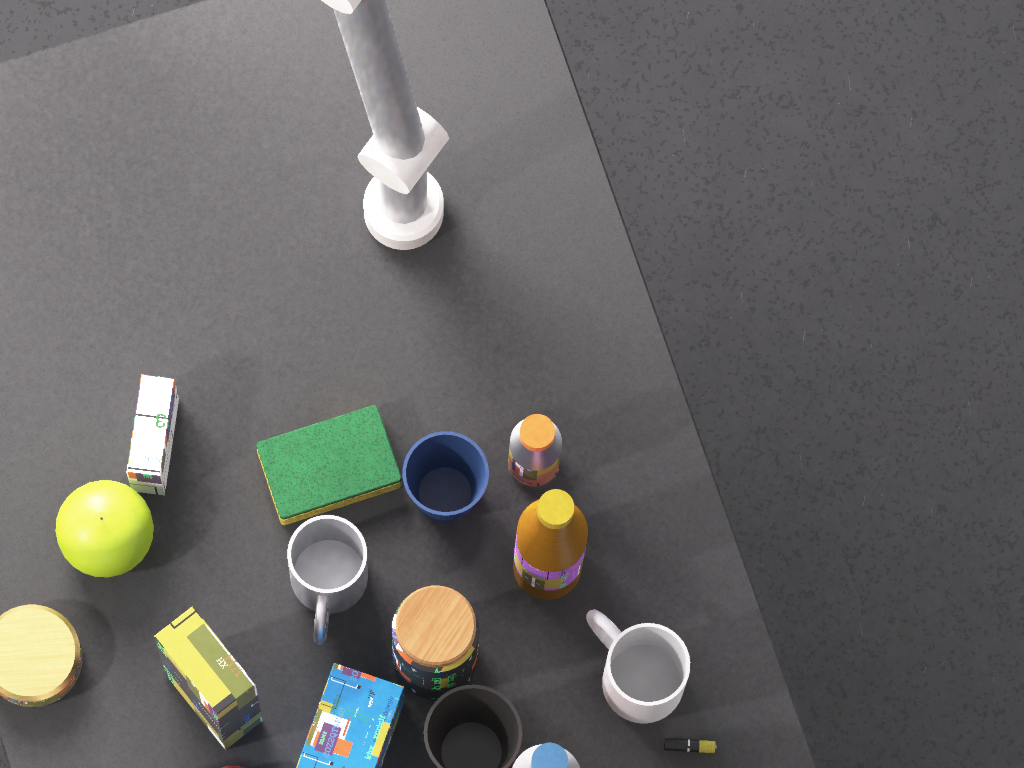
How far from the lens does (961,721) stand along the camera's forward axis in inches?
171.50

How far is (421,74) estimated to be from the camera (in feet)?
12.653

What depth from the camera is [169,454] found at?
3.749m

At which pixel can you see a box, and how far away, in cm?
(209, 677), 354.0 cm

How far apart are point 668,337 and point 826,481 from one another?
22.2 cm

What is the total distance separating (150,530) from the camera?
3695 millimetres

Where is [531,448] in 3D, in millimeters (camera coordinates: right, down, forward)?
(17, 55, 3647)

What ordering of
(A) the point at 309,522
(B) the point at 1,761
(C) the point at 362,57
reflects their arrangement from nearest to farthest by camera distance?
(C) the point at 362,57, (A) the point at 309,522, (B) the point at 1,761

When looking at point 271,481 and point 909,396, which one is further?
point 909,396

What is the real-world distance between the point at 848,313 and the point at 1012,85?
0.308 meters

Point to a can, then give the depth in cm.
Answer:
[37, 656], 368.0 cm

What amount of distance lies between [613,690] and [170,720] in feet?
1.270

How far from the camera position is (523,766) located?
3.535 m

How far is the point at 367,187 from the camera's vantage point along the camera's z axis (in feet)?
12.454

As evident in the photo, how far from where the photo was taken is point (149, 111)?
3.842 metres

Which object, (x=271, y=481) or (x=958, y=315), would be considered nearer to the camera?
(x=271, y=481)

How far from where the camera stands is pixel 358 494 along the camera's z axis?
12.234 feet

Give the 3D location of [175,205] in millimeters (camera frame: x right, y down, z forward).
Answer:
(-300, -159, 3821)

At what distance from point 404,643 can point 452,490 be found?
226 mm
